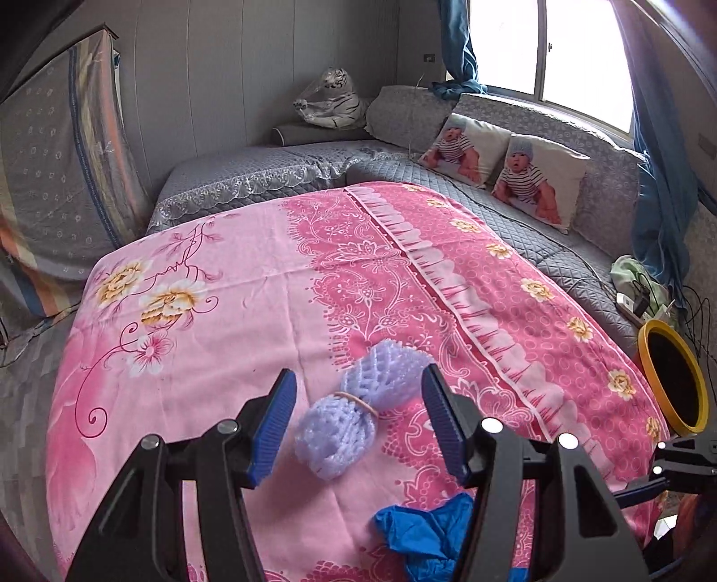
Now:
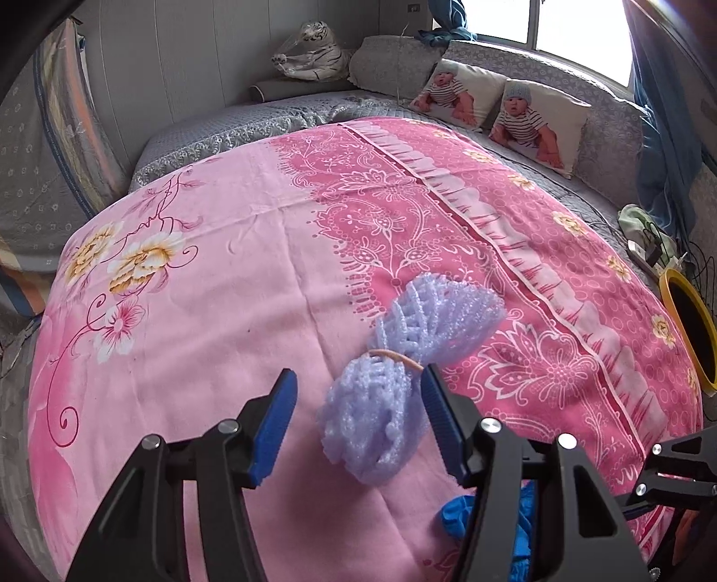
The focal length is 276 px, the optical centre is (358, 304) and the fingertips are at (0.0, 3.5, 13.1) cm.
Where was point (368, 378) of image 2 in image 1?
[324, 407]
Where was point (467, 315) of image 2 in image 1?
[407, 373]
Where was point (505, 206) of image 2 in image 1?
[475, 277]
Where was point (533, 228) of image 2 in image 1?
[497, 297]
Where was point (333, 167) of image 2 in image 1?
[333, 236]
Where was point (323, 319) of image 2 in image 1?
[309, 367]
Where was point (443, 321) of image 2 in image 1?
[392, 376]
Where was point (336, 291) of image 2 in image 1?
[321, 347]
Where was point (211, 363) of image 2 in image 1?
[223, 390]
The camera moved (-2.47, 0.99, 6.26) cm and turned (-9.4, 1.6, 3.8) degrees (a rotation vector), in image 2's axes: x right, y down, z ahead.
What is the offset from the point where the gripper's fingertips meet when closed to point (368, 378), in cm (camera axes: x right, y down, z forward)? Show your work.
Same point in image 1: (324, 407)
Lens distortion: small
With the camera's turn undone = (324, 407) rotated by (9.4, -1.6, -3.8) degrees = (323, 360)
Disparity in x = 323 - 368 = -45 px
Pixels from centre = 323 - 358 = -35 px
Depth = (focal length · move right - pixels from centre · move ahead) / disparity = (276 · (-2.47) - (-35) · 6.26) / (-45) = (-681.72 - (-219.1)) / (-45) = -462.62 / (-45) = 10.3 cm
Right of the camera = (x - centre x) · depth / focal length = (368 - 358) · 10.3 / 276 = 0.4 cm
Down from the camera = (y - centre y) · depth / focal length = (378 - 304) · 10.3 / 276 = 2.8 cm
Offset = (right, down, depth) - fingertips = (0.4, 2.8, 10.3) - (0.0, 3.5, 13.1) = (0.4, -0.7, -2.8) cm
Between the fingers? maybe
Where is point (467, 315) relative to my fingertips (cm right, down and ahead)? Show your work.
Same point in image 1: (407, 373)
Lens distortion: too large to triangulate
Depth ≈ 14.0 cm
Right of the camera ≈ 5.8 cm
Down from the camera ≈ 0.6 cm
Offset = (right, down, depth) - fingertips = (5.8, 0.6, 14.0) - (0.0, 3.5, 13.1) = (5.8, -2.9, 0.9) cm
Between the fingers? no
